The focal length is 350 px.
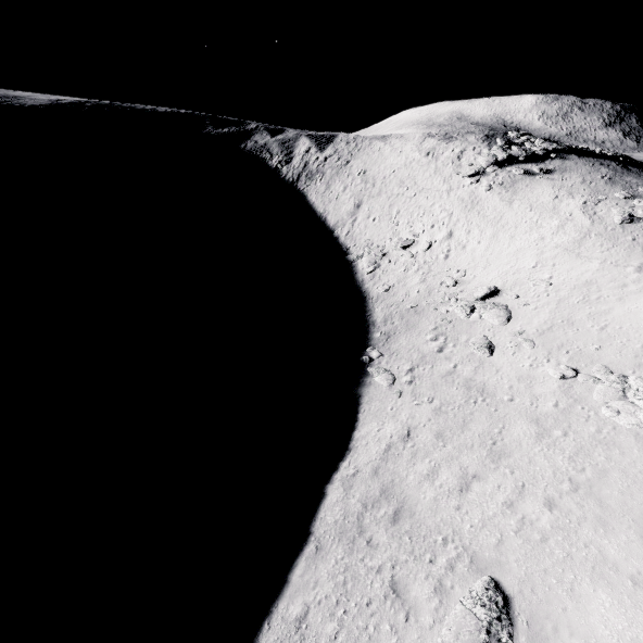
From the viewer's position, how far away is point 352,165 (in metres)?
37.9

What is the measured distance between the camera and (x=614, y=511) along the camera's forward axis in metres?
9.39

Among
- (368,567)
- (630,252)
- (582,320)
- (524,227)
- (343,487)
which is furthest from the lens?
(524,227)

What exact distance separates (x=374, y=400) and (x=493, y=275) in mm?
13465

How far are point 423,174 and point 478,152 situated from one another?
19.9 feet

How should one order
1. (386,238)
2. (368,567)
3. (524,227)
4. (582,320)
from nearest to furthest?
(368,567), (582,320), (524,227), (386,238)

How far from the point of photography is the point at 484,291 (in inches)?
859

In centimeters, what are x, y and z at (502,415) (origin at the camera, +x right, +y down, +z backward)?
(724, 372, -1383)

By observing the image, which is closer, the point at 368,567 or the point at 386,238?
the point at 368,567

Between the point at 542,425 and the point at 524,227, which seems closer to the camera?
the point at 542,425

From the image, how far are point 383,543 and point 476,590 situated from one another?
2449mm

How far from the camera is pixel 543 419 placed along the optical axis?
515 inches

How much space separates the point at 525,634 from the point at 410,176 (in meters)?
34.6

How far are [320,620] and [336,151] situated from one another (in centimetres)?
4192

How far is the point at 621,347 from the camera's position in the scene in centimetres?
1546

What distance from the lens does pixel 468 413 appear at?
14375mm

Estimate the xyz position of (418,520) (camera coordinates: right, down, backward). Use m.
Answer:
(2.89, 5.86, -10.33)

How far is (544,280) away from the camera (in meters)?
21.0

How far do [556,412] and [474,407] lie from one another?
2.92 m

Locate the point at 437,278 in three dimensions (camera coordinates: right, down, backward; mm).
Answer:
(8459, -3160, -25068)

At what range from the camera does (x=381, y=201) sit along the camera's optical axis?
33.5 meters

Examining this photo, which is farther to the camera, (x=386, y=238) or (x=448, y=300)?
(x=386, y=238)

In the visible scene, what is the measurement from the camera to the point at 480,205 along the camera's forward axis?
29.1 meters
